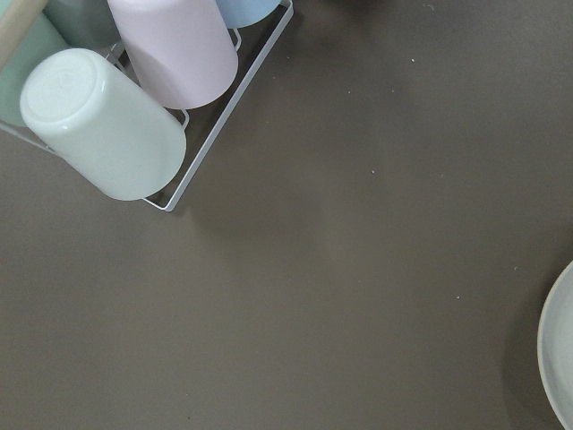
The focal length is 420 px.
Comparing the point at (103, 76) and the point at (390, 319), the more distant object is the point at (390, 319).
Comparing the point at (29, 114) and the point at (407, 304), the more distant object is the point at (407, 304).
A string stretched from the point at (29, 114) to the point at (22, 193) would measure 20.0 cm.
